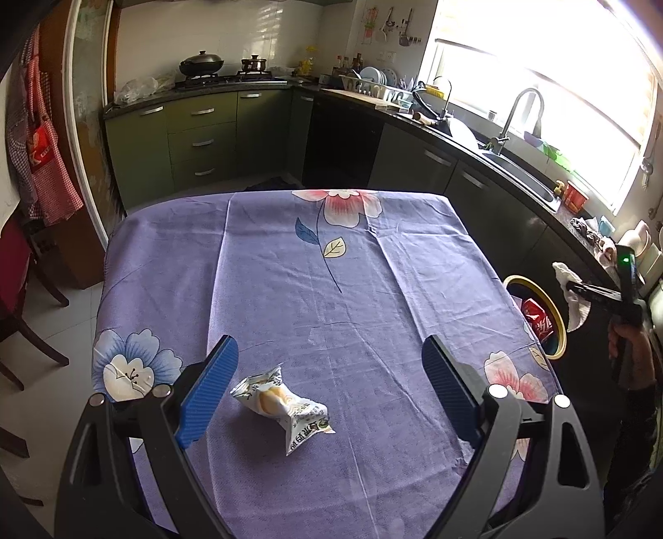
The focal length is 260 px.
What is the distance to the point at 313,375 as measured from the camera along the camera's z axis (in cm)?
24.0

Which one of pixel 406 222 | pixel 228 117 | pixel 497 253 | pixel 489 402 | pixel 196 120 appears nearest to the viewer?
pixel 489 402

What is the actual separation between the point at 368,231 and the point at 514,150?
119.9 centimetres

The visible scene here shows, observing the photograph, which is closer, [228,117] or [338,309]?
[338,309]

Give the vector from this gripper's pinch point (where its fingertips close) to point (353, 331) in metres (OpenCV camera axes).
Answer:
(0.028, 0.033, 0.153)

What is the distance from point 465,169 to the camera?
0.777 m

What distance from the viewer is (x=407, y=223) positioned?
1.498 ft

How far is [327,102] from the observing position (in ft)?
3.982

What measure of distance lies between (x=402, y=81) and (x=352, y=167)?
2.410ft

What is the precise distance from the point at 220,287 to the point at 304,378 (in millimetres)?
148

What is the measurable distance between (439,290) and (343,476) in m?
0.281

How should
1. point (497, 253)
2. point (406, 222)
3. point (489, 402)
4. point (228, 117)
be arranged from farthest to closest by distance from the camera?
1. point (228, 117)
2. point (497, 253)
3. point (406, 222)
4. point (489, 402)

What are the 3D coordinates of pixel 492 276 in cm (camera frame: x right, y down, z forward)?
(29.7, 0.9, 39.4)

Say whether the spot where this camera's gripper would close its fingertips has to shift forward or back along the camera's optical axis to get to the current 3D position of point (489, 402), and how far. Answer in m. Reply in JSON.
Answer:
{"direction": "back", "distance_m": 0.067}

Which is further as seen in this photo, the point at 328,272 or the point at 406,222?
the point at 406,222

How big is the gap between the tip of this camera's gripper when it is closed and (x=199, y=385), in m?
0.072

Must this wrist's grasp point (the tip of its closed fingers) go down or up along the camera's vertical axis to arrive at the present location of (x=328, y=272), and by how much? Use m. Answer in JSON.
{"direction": "up", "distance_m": 0.034}

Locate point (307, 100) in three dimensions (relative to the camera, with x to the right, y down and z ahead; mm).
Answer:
(-138, -1074, 1344)

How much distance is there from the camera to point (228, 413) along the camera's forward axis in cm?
19.6

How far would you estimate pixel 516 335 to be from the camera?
0.315 meters

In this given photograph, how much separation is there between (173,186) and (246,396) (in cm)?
171.5

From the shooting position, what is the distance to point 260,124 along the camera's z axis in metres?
1.486

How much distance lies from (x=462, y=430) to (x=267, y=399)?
0.517 feet

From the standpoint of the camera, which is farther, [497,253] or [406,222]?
[497,253]

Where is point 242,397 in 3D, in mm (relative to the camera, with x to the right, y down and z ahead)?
(-73, 107, 188)

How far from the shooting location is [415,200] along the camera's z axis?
0.488m

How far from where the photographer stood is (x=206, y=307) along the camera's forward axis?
0.268 meters
